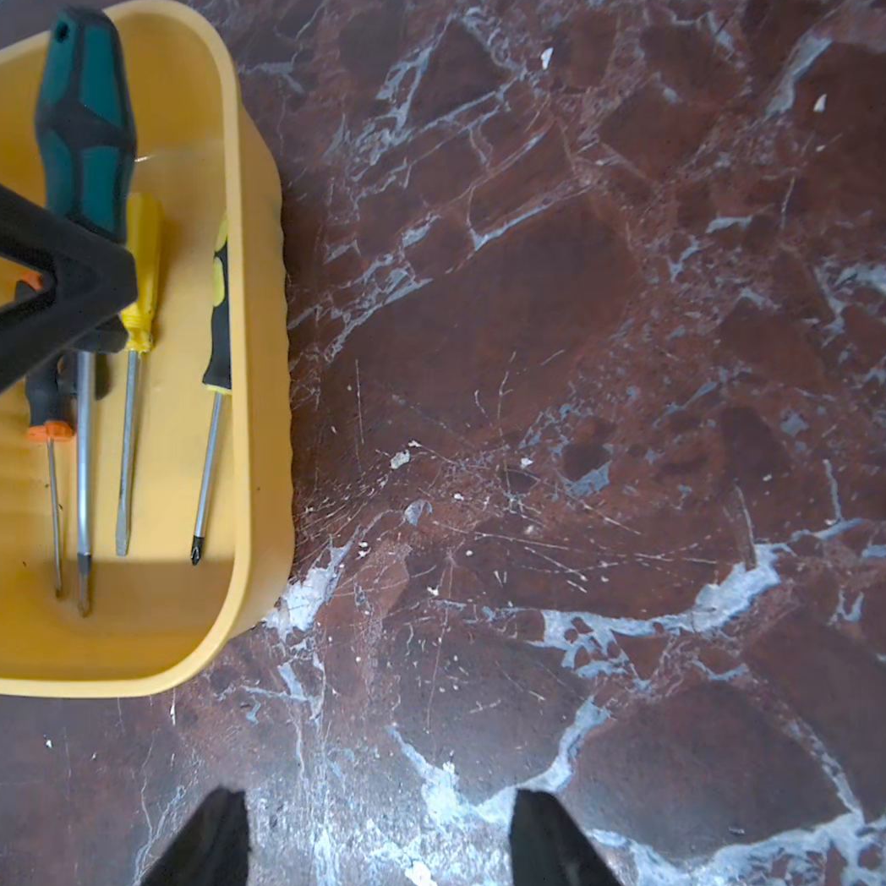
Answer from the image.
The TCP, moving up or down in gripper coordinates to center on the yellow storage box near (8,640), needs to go 0.081 metres down.
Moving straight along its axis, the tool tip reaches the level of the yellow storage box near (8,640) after 0.132 metres.
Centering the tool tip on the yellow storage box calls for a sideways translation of 0.164 metres to the left.
